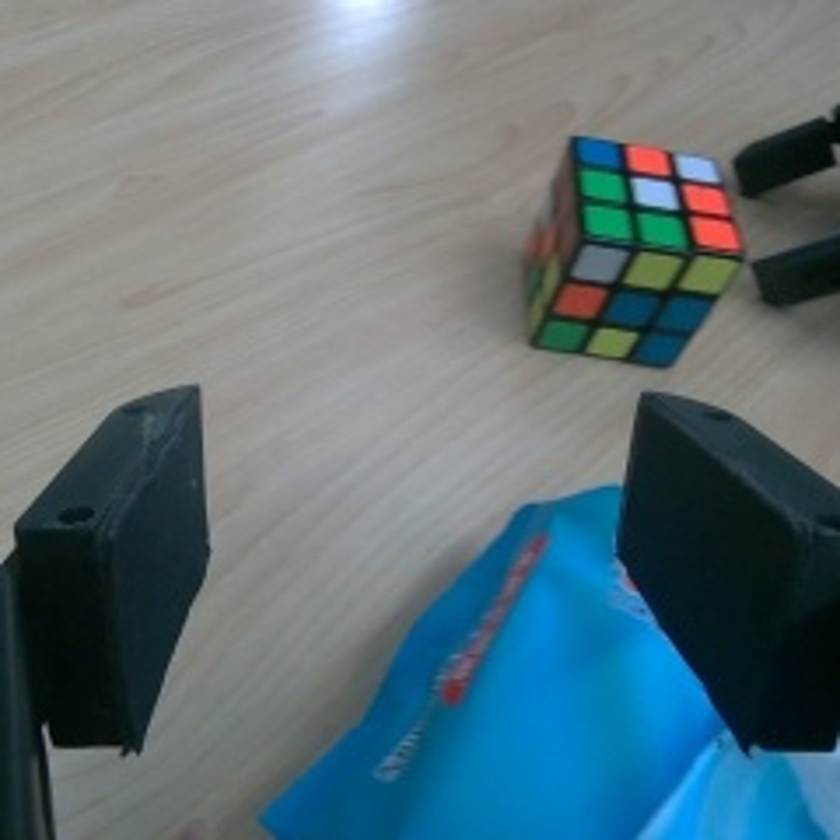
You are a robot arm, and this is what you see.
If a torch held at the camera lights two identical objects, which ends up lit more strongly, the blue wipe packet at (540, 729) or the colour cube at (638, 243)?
The blue wipe packet
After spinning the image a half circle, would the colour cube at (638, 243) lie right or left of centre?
Left
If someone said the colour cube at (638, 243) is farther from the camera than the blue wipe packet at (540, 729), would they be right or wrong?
Right
